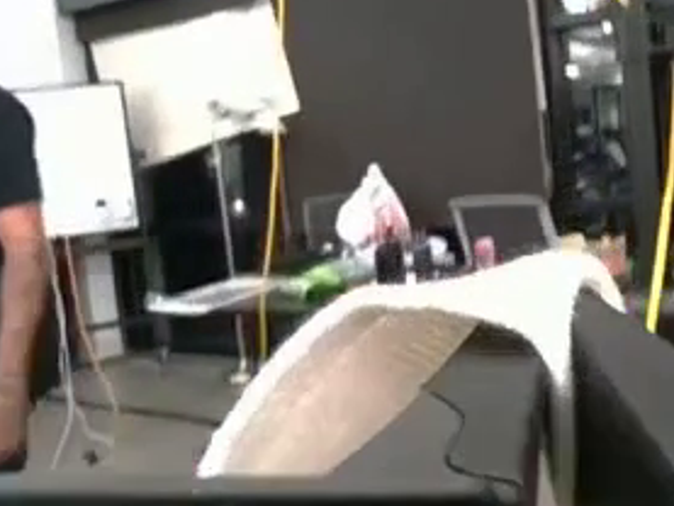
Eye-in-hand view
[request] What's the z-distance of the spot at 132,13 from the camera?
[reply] Roughly 4.45 m.
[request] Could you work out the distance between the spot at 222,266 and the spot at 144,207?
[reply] Roughly 0.59 m.
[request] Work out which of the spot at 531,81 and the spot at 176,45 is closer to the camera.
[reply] The spot at 531,81.
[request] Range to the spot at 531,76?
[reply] Roughly 3.25 m.
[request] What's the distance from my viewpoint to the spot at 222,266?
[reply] Roughly 4.34 m.
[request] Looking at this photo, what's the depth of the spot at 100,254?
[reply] Roughly 4.56 m.
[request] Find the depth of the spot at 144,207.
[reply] Roughly 4.56 m.
